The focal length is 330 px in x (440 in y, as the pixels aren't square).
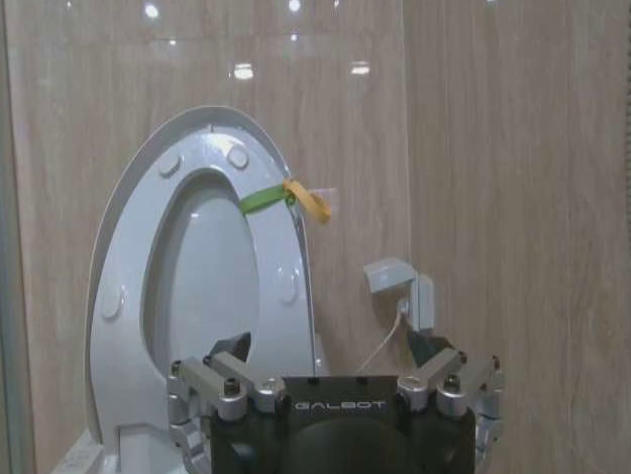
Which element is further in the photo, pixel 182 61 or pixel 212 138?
pixel 182 61

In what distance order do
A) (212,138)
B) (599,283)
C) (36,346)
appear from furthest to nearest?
1. (36,346)
2. (212,138)
3. (599,283)

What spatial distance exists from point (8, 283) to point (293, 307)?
82.9 cm

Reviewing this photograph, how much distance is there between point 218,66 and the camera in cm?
89.2

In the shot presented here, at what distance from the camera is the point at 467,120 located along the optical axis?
584 millimetres

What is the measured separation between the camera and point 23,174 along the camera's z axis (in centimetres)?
88.0

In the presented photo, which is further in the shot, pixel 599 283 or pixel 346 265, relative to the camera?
pixel 346 265

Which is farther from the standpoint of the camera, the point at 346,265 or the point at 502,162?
the point at 346,265

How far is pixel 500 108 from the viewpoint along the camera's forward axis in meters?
0.48

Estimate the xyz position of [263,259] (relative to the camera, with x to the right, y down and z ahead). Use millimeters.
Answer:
(-92, 29, 571)

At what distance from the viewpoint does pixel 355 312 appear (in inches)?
35.29

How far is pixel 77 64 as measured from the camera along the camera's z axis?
0.87 metres

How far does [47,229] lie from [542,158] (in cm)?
112.3

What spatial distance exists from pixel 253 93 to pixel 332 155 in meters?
0.25

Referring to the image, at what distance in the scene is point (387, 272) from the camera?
0.80 meters

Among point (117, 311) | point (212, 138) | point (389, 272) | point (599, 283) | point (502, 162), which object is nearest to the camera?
point (599, 283)

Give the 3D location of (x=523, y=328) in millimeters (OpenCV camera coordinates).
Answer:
(291, 96, 446)

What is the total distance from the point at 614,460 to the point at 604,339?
0.290 ft

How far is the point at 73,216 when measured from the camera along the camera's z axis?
34.82 inches

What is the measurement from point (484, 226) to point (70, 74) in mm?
1046

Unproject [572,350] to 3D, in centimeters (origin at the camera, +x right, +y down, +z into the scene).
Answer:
(29.2, 9.6, 36.0)

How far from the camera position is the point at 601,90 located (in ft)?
1.04

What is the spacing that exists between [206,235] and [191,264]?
5.0 centimetres
